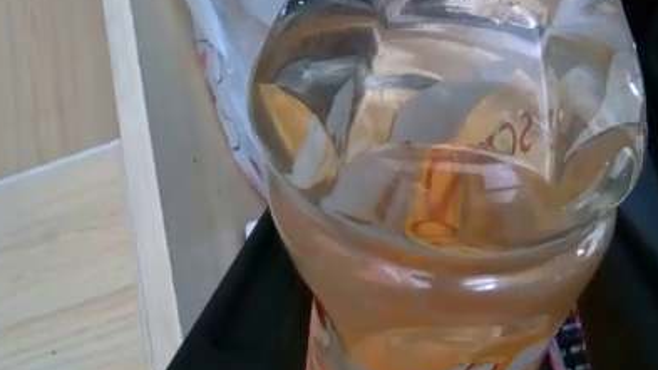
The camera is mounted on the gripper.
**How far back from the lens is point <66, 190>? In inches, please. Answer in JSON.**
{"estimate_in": 12.3}

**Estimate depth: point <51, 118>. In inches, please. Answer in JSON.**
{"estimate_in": 43.3}

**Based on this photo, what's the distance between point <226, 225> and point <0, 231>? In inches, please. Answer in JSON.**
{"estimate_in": 4.9}

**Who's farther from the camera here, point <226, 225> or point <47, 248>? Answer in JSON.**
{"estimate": "point <226, 225>"}

